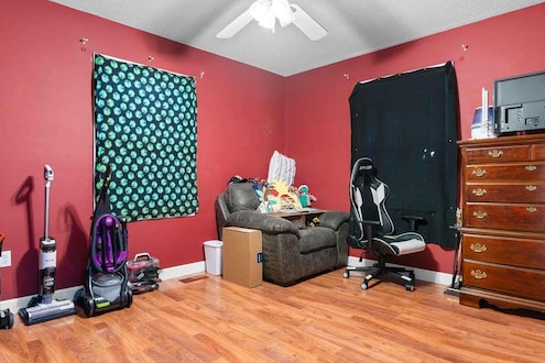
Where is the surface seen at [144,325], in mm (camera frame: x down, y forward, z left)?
(1039, 2458, 927)

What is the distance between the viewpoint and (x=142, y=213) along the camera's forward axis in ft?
11.0

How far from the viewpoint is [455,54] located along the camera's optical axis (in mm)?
3435

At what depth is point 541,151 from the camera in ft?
8.40

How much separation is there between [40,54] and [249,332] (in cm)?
275

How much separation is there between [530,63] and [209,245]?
138 inches

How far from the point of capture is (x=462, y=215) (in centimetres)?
297

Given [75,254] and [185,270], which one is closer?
[75,254]

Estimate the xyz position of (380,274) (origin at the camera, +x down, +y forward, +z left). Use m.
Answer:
(0.94, 3.50, -1.09)

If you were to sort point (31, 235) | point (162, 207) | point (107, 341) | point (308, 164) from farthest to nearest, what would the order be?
point (308, 164) > point (162, 207) > point (31, 235) > point (107, 341)

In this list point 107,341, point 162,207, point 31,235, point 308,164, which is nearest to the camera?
point 107,341

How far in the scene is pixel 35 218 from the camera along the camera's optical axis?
275 cm

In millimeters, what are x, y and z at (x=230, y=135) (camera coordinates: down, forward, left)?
(-566, 4218, 521)

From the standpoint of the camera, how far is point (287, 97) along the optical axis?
492 centimetres

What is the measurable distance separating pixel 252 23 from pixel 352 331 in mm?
2794

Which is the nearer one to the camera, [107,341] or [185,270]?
[107,341]

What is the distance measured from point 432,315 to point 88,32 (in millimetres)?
3756

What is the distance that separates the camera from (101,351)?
207 centimetres

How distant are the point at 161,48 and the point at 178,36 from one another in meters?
0.22

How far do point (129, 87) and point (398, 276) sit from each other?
3.17 meters

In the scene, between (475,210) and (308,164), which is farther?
(308,164)

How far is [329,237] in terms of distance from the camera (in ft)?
12.6

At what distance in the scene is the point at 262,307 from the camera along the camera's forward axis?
2815 millimetres
